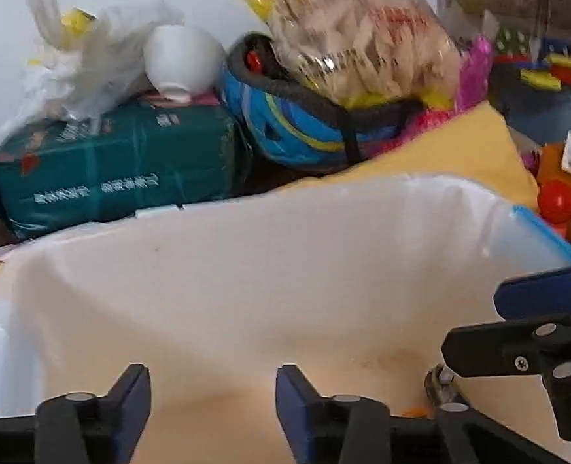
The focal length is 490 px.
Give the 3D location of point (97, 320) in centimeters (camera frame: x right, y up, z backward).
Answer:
(-9.6, -4.5, -23.5)

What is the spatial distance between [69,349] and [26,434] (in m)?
0.161

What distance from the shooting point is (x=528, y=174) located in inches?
17.48

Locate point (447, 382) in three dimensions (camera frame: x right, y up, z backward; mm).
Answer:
(105, -93, -289)

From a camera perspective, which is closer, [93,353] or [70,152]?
[93,353]

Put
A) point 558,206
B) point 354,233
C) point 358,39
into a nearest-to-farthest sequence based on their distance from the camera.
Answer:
point 354,233 < point 558,206 < point 358,39

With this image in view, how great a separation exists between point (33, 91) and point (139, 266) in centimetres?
33.9

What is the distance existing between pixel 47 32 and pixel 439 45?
401 mm

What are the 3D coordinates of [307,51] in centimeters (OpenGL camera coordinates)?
(2.7, 19.2, -49.8)

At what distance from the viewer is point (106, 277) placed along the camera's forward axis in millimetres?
227

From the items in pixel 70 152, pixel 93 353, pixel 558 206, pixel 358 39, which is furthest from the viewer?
pixel 358 39

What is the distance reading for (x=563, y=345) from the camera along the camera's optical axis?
113 millimetres

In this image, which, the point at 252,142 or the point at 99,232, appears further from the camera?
the point at 252,142

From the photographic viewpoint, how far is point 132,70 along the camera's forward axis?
0.513 metres

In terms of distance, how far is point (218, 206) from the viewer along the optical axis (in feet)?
0.782

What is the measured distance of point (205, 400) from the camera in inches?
11.52

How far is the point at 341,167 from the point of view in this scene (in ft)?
1.760

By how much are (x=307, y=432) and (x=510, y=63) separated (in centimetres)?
54.4

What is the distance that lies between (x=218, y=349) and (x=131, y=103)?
1.187 ft

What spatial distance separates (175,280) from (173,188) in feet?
0.868

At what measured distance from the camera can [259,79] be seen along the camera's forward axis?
0.499 m

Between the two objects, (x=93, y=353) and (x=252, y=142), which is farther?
(x=252, y=142)

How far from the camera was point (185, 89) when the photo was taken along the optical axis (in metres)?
0.523
